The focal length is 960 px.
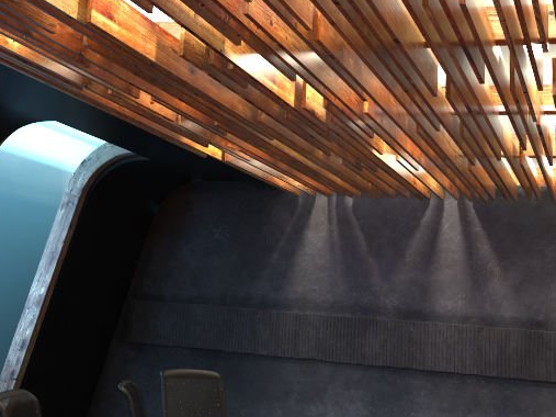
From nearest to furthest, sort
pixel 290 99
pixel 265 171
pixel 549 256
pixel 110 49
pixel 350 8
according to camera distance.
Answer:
pixel 350 8
pixel 110 49
pixel 290 99
pixel 265 171
pixel 549 256

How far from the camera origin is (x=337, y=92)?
18.0 ft

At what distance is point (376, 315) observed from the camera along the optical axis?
32.4 ft

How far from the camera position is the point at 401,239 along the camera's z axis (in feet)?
32.4

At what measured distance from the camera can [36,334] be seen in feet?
30.3

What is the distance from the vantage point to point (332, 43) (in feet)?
15.0

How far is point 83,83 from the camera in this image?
5.61 meters

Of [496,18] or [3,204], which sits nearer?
[496,18]

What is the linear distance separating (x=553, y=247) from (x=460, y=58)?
5.17 m

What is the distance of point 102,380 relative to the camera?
10.7m

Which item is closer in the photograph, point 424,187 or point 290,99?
point 290,99

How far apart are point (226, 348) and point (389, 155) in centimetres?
337

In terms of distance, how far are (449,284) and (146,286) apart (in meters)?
3.24

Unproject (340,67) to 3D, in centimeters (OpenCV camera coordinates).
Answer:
(31, -71, 481)

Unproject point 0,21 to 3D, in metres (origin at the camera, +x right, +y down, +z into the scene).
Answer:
(-1.29, -0.86, 4.32)

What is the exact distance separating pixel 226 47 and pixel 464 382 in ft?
18.8

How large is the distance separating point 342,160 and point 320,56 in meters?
3.28

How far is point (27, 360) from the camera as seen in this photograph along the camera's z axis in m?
9.23

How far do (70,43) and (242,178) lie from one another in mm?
5471

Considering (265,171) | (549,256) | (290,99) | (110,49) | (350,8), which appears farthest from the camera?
(549,256)

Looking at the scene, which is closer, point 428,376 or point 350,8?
point 350,8

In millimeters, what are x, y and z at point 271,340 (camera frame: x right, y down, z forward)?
(-79, 1328, 10140)

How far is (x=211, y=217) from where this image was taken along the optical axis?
1053 cm
